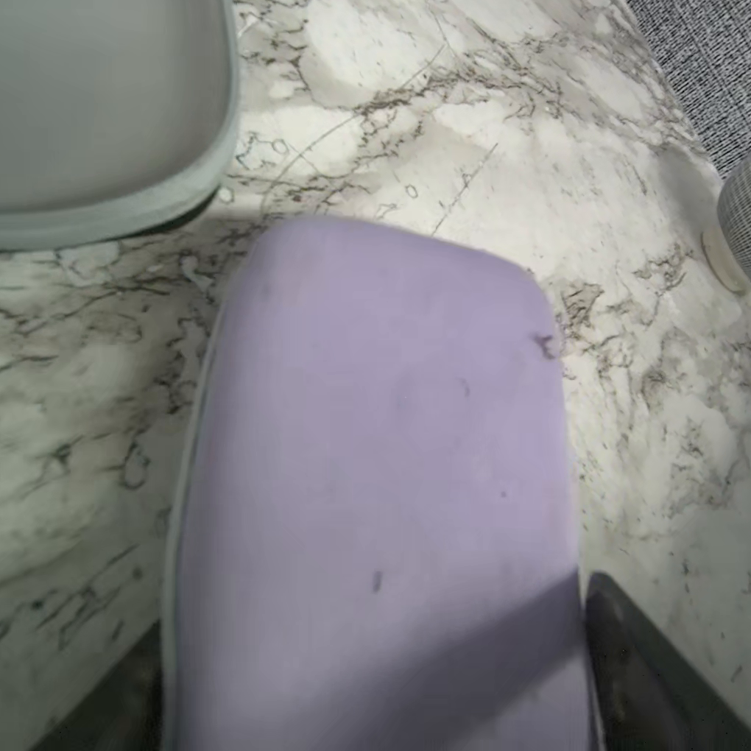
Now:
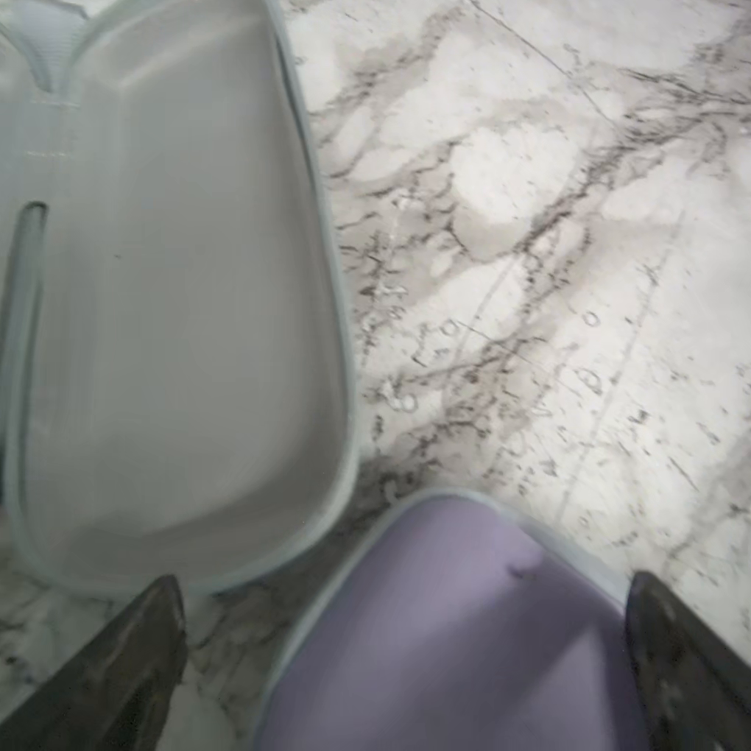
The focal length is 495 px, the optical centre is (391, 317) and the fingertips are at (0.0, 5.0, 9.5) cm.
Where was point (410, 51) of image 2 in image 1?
out of view
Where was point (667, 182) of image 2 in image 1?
[488, 117]
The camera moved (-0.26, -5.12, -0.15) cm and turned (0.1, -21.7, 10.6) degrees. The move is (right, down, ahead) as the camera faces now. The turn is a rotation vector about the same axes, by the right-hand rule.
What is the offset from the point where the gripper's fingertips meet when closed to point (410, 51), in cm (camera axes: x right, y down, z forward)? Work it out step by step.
Match in image 1: out of view, so can't triangulate
Depth ≈ 21.3 cm
Right of the camera ≈ 0.8 cm
Down from the camera ≈ -10.7 cm
Offset = (right, down, depth) - fingertips = (0.8, -10.7, 21.3) - (0.0, 5.0, 9.5) = (0.8, -15.7, 11.8) cm
Between the fingers? no
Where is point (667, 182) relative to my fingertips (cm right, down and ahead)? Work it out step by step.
Match in image 1: (488, 117)
Lens distortion: small
Without the rotation = (488, 117) rotated by (-0.1, 21.7, -10.6) degrees = (660, 53)
Disparity in y = 53 - 182 = -129 px
Pixels from centre = 53 - 317 = -264 px
Depth = (focal length · move down - pixels from centre · move ahead) / disparity = (495 · (-5.12) - (-264) · (-0.15)) / (-129) = (-2534.4 - 39.6) / (-129) = -2574 / (-129) = 20.0 cm
Right of the camera ≈ 11.2 cm
Down from the camera ≈ -5.1 cm
Offset = (right, down, depth) - fingertips = (11.2, -5.1, 20.0) - (0.0, 5.0, 9.5) = (11.2, -10.1, 10.5) cm
Between the fingers? no
